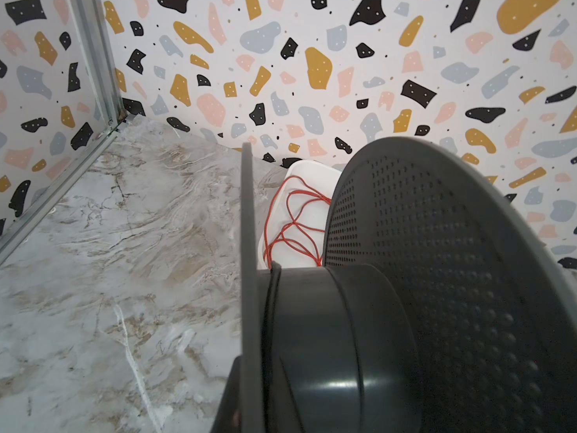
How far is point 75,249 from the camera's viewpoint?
33.4 cm

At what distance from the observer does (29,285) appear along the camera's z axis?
0.961 ft

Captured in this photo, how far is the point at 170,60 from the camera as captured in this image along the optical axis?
1.452 ft

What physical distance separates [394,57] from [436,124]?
0.132 m

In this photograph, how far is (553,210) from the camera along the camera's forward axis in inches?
21.81

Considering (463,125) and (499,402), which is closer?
(499,402)

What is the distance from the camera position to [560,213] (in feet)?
1.829

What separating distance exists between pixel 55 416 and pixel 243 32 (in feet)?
1.661

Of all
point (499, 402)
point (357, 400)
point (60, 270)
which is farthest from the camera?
point (60, 270)

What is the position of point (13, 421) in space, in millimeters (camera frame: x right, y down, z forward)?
(-271, 188, 228)

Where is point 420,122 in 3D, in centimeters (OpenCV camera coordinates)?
(21.6, -14.5, 47.1)

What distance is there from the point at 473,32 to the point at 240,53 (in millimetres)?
321

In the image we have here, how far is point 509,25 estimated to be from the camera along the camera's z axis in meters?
0.370

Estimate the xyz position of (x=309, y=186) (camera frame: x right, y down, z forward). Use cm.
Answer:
(3.6, -5.1, 50.7)

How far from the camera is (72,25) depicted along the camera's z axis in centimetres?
38.5

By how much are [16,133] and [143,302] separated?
0.294 m

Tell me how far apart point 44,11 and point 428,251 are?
53.0 cm

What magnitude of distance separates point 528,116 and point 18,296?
738 mm

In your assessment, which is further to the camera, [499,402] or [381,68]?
[381,68]

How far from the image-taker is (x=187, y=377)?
0.295 m

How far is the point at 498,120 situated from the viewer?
0.454 meters

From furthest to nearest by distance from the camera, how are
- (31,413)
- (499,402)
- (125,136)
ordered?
(125,136) > (31,413) > (499,402)

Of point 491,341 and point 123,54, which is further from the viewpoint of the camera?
point 123,54
